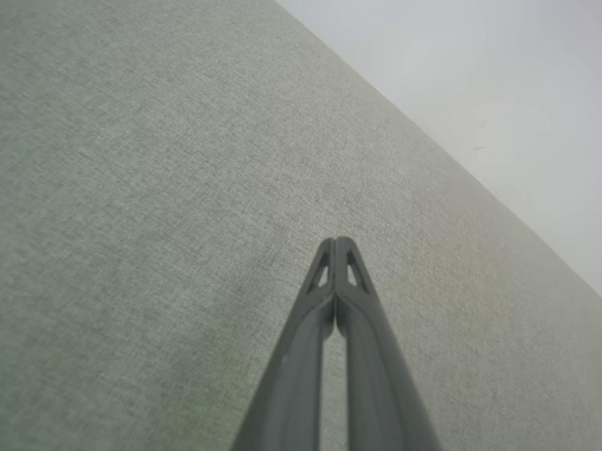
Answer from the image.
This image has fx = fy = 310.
Question: The point at (6, 98) — depth? Reply in plain English.
Answer: The camera's distance to the point at (6, 98) comes out to 13.8 cm.

Question: The wall near (557, 94) — depth? Reply in plain English.
Answer: The camera's distance to the wall near (557, 94) comes out to 47.9 cm.

Question: The point at (27, 321) — depth? Reply in plain English.
Answer: The camera's distance to the point at (27, 321) comes out to 10.8 cm.

Question: The point at (384, 116) — depth? Reply in plain English.
Answer: The camera's distance to the point at (384, 116) comes out to 33.5 cm.

Question: The point at (241, 381) — depth? Reply in plain English.
Answer: The camera's distance to the point at (241, 381) comes out to 12.8 cm.

Question: The point at (550, 31) — depth? Reply in plain English.
Answer: The camera's distance to the point at (550, 31) comes out to 43.4 cm.

Question: I'd like the distance from the camera to the point at (241, 311). Reply in plain English.
Answer: The point at (241, 311) appears at a camera distance of 14.1 cm.

